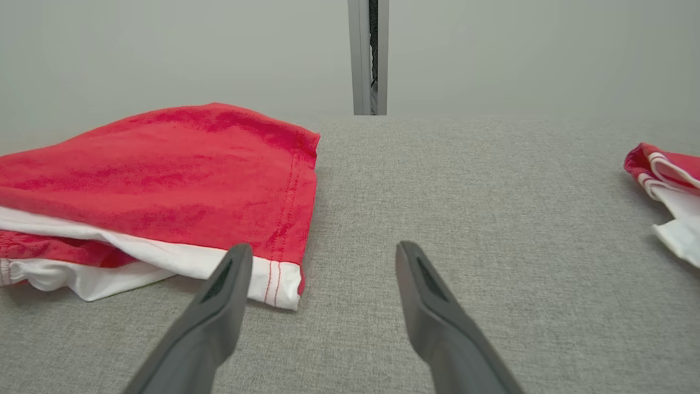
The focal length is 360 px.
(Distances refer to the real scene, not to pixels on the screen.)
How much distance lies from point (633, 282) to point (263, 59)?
2.191 feet

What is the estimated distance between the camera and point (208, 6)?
0.648m

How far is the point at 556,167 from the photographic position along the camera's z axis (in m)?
0.296

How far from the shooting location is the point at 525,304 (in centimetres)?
18.4

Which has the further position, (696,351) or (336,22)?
(336,22)

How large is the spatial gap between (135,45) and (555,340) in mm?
836

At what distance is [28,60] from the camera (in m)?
0.728

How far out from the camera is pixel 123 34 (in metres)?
0.686

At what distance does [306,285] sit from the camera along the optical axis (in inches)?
7.70

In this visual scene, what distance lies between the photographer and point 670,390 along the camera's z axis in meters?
0.149

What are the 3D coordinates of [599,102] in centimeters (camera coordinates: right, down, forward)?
(44.2, -16.7, 67.8)

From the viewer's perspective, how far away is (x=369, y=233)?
0.754 feet

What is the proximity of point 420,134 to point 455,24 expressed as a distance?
374 mm

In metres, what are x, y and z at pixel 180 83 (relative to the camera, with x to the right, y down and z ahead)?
(-0.359, -0.239, 0.731)

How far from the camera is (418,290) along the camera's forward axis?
0.277ft

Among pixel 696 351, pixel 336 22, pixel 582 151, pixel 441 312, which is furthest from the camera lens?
pixel 336 22

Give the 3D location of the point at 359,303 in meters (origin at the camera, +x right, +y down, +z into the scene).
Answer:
(0.004, 0.056, 0.185)

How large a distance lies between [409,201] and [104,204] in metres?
0.195

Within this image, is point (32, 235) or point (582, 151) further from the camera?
point (582, 151)

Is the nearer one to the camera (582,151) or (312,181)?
(312,181)

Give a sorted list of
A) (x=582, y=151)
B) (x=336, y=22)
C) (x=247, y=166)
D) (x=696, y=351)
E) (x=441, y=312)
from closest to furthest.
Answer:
(x=441, y=312), (x=696, y=351), (x=247, y=166), (x=582, y=151), (x=336, y=22)

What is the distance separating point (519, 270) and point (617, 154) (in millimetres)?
188

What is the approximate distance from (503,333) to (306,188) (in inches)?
5.31
